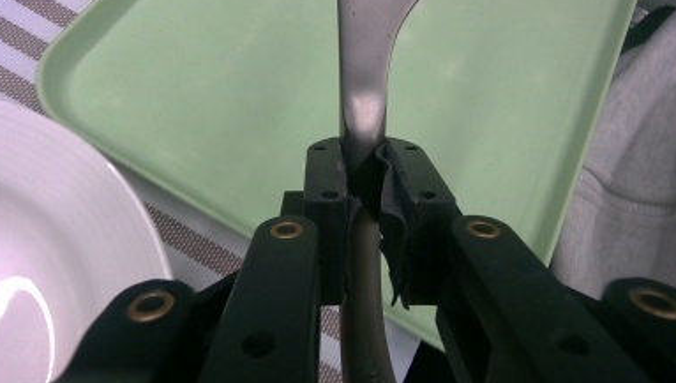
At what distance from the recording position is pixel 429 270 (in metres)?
0.083

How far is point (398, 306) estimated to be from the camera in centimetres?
18.7

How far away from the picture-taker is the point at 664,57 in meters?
0.284

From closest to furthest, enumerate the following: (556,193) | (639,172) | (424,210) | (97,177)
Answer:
(424,210) → (97,177) → (556,193) → (639,172)

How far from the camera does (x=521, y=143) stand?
22.7 cm

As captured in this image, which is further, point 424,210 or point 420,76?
point 420,76

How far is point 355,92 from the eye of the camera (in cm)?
9.8

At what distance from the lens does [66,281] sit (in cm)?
15.6

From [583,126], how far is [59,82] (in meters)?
0.292

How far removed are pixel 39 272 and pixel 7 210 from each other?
2.9 cm

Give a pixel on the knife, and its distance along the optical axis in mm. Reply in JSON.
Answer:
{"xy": [362, 108], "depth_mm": 99}

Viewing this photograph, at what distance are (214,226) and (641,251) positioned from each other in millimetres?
277

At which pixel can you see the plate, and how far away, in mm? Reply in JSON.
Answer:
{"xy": [23, 267], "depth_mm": 160}

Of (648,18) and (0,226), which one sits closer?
(0,226)

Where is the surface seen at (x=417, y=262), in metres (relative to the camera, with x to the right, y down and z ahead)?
(0.017, 0.015, 0.082)

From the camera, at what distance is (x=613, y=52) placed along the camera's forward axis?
9.85 inches

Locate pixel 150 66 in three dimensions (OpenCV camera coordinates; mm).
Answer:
(-100, -67, 202)

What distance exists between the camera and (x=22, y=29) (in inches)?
7.83

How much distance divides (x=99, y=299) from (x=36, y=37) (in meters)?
0.148
